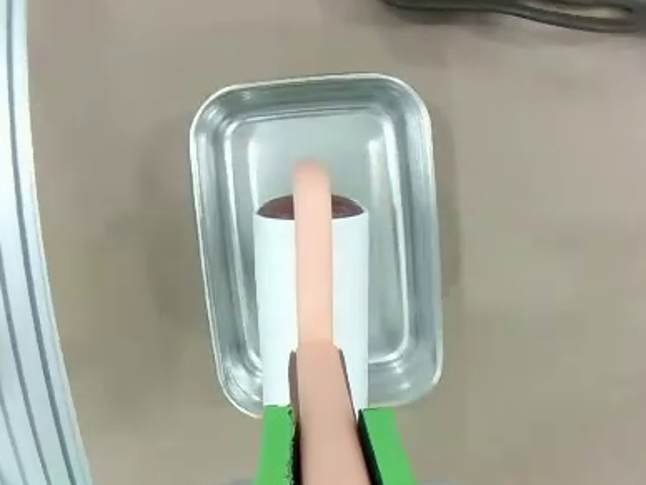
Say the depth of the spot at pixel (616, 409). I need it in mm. 393 mm.
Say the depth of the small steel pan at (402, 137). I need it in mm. 319 mm.
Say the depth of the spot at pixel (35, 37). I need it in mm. 355 mm.
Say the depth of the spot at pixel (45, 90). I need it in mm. 359 mm.
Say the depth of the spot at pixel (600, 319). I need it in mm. 384 mm.
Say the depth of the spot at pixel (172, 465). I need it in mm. 391 mm.
